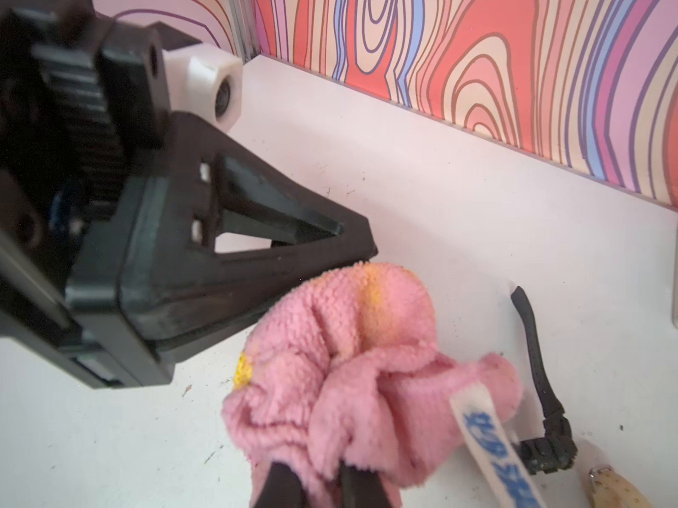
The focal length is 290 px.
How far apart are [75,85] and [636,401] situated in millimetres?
401

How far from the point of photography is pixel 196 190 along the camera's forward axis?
79mm

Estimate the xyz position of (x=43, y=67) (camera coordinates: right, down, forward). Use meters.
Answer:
(-0.066, -0.039, 0.061)

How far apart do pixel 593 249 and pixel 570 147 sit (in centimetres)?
16.0

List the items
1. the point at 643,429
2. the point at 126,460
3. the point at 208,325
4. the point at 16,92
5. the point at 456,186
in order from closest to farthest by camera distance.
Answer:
the point at 16,92, the point at 208,325, the point at 126,460, the point at 643,429, the point at 456,186

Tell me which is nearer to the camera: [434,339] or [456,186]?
[434,339]

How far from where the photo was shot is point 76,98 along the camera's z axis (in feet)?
0.215

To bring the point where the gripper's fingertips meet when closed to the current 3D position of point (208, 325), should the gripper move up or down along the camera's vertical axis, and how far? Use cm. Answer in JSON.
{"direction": "up", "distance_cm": 3.0}

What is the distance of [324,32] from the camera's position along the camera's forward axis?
0.488m

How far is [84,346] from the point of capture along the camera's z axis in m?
0.075

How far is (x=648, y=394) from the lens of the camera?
25.9 cm

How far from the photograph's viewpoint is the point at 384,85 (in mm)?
491

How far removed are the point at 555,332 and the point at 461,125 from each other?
319 mm

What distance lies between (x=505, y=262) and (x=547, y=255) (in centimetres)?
5.0

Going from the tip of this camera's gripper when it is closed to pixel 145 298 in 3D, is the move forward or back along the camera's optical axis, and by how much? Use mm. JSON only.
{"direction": "back", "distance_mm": 34}

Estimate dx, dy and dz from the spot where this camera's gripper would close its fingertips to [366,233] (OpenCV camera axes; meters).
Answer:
(0.014, -0.058, 0.016)

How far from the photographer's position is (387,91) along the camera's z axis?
19.48 inches

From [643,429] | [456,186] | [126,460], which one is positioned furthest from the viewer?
[456,186]

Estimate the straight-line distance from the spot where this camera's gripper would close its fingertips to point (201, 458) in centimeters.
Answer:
19.6

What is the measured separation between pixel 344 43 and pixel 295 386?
54.7cm

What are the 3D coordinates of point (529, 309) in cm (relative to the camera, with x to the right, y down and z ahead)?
(17.8, 4.8, 27.5)

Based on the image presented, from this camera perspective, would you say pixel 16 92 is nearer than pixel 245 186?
Yes

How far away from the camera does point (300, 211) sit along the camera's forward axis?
10.7 centimetres

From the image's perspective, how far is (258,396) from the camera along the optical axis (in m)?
0.075

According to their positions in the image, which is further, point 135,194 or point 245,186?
point 245,186

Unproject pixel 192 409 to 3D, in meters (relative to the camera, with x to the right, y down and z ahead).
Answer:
(-0.127, 0.125, 0.241)

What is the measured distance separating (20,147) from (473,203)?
0.389m
